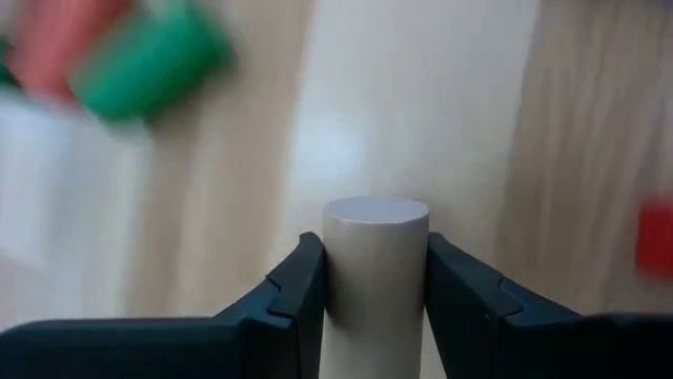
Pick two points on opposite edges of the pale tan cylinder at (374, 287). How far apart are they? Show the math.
Real size ≈ 2.5 cm
Edges: (329, 287), (423, 289)
Size in pixels = sqrt((423 - 329)^2 + (289 - 287)^2) = 94 px
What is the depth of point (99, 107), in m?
0.146
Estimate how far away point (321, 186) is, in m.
0.145
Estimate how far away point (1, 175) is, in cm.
18.6
